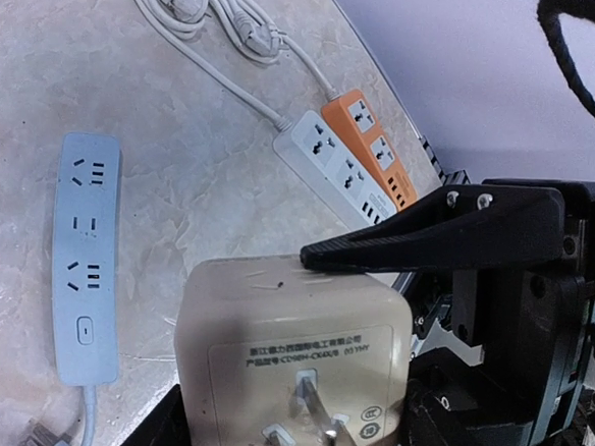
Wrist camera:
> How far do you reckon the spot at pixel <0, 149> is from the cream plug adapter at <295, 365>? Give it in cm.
26.3 cm
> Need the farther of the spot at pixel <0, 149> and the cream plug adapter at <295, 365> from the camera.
the spot at pixel <0, 149>
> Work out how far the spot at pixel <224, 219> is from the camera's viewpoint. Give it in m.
0.306 m
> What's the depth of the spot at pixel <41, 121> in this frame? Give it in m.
0.218 m
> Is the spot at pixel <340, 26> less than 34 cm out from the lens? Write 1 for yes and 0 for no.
0
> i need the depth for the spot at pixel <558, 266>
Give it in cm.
10.0 cm
